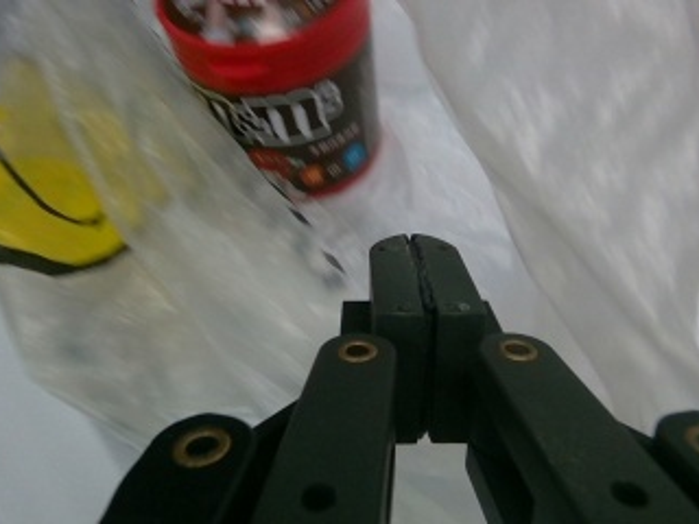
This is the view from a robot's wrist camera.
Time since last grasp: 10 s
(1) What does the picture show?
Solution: It shows a black gripper over a white surface with an M&M's container, clear plastic and a yellow item nearby.
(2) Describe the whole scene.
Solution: A closed black gripper points toward a white surface with crinkled plastic on it. Beyond it stands a brown M&M's container with a red rim, and a yellow and black item lies at the left beneath clear plastic.
(3) Depth estimate for the surface at 577,134, please. In inches, please.
Solution: 7.6 inches
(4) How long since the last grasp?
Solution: 10 seconds
(5) what's the gap in depth from the surface at 667,442 to the can @ 280,99
In inches, please.
Solution: 3.6 inches
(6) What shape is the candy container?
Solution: The candy container is roughly cylindrical.
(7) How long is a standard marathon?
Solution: About 42.2 kilometres
